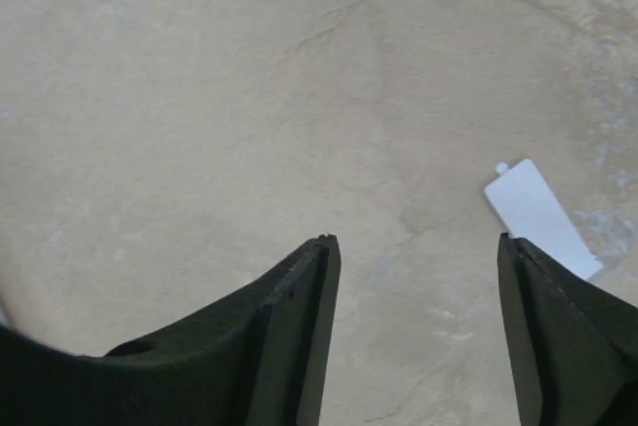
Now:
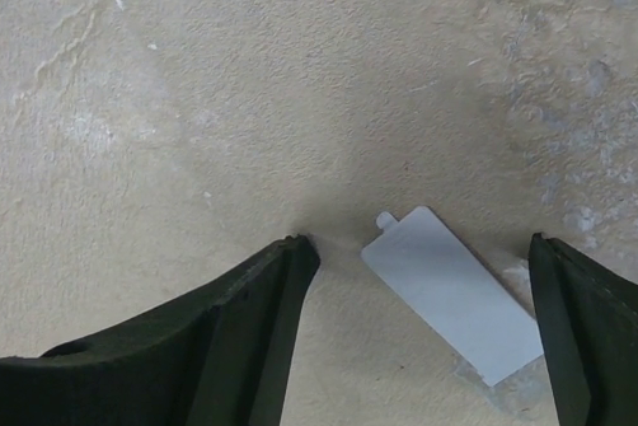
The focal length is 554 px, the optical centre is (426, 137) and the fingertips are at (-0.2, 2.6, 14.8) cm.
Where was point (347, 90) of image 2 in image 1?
[491, 78]
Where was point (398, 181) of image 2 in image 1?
[513, 141]
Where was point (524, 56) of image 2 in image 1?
[594, 68]
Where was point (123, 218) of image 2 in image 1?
[324, 152]
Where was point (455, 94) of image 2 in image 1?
[553, 87]
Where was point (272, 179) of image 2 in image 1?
[433, 133]
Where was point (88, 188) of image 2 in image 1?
[305, 128]
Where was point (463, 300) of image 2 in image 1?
[545, 230]
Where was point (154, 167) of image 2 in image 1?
[356, 116]
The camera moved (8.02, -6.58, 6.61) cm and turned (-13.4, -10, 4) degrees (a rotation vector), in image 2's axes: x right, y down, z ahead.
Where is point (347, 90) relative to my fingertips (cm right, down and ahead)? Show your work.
In image 1: (491, 78)
Lens distortion: small
With the camera's turn undone = (491, 78) rotated by (13.4, 10, -4) degrees = (590, -73)
Disparity in x = 590 - 347 = 243 px
Pixels from centre = 590 - 426 = 164 px
Depth = (focal length * move right - pixels from centre * move ahead) / disparity = (554 * 8.02 - 164 * 6.61) / 243 = (4443.08 - 1084.04) / 243 = 3359.04 / 243 = 13.8 cm
Right of the camera = (x - centre x) * depth / focal length = (347 - 426) * 13.8 / 554 = -2.0 cm
Down from the camera = (y - centre y) * depth / focal length = (90 - 137) * 13.8 / 554 = -1.2 cm
Offset = (right, down, depth) - fingertips = (-2.0, -1.2, 13.8) - (-0.2, 2.6, 14.8) = (-1.8, -3.8, -1.0) cm
Between the fingers? no
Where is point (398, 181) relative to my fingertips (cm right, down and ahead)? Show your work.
In image 1: (513, 141)
Lens distortion: small
With the camera's turn undone = (513, 141) rotated by (13.4, 10, -4) degrees = (616, -4)
Disparity in x = 616 - 398 = 218 px
Pixels from centre = 616 - 426 = 190 px
Depth = (focal length * move right - pixels from centre * move ahead) / disparity = (554 * 8.02 - 190 * 6.61) / 218 = (4443.08 - 1255.9) / 218 = 3187.18 / 218 = 14.6 cm
Right of the camera = (x - centre x) * depth / focal length = (398 - 426) * 14.6 / 554 = -0.7 cm
Down from the camera = (y - centre y) * depth / focal length = (181 - 137) * 14.6 / 554 = 1.2 cm
Offset = (right, down, depth) - fingertips = (-0.7, 1.2, 14.6) - (-0.2, 2.6, 14.8) = (-0.5, -1.4, -0.2) cm
Between the fingers? maybe
